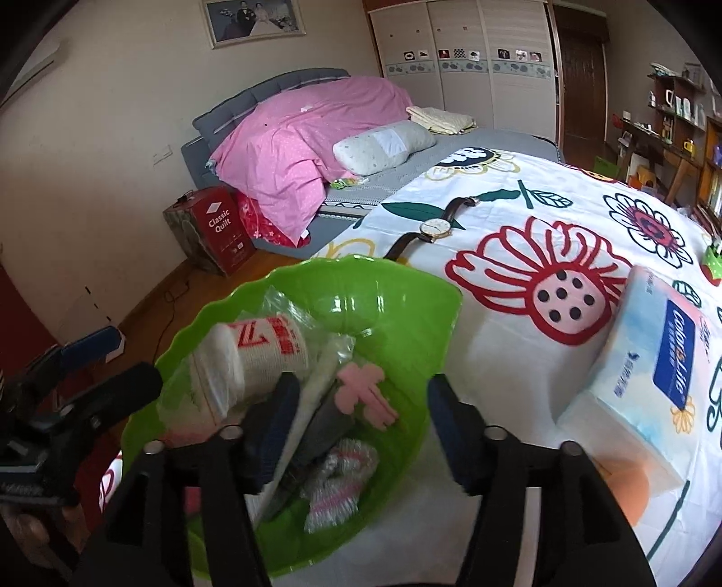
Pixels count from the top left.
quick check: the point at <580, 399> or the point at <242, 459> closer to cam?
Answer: point at <242, 459>
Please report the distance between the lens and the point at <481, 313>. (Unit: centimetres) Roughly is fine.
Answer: 19
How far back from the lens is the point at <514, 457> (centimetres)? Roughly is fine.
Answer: 6
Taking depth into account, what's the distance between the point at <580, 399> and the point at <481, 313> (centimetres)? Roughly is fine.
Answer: 10
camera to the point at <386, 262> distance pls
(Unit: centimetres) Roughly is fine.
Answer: 17
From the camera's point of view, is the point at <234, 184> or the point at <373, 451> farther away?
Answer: point at <234, 184>
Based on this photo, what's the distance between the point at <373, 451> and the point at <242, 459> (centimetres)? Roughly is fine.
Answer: 7
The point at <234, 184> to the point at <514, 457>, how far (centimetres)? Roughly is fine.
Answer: 178
